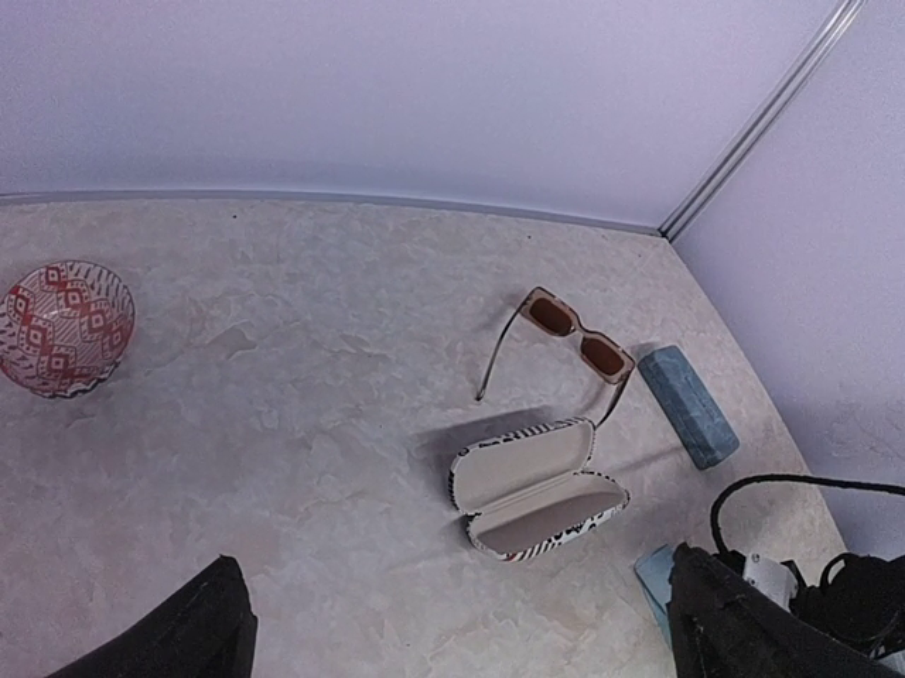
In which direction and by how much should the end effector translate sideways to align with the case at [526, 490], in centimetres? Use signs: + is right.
+6.3
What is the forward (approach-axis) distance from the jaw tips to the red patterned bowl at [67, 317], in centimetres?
23.6
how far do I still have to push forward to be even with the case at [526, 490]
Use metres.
0.255
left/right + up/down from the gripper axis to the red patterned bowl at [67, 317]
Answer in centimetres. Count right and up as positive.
[-31.4, -3.8]
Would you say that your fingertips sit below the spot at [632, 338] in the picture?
yes
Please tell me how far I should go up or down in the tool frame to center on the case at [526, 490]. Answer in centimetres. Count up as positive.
-21.4
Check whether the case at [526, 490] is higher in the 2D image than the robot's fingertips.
yes
